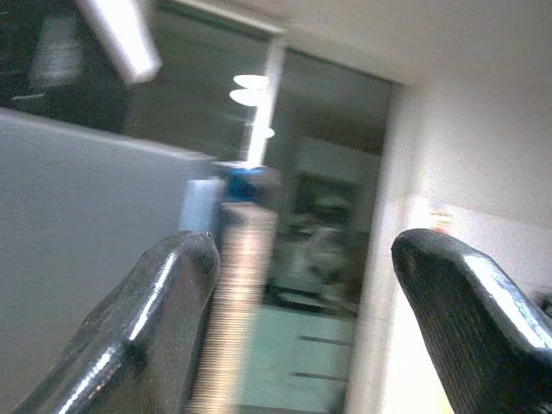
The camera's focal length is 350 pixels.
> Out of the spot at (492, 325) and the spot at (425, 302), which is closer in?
the spot at (492, 325)
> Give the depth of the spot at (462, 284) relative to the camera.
0.068 m
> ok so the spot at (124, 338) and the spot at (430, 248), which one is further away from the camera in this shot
the spot at (430, 248)
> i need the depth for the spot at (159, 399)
0.067 m
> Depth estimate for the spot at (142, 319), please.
0.061 m
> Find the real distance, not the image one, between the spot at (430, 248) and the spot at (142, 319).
0.064 m
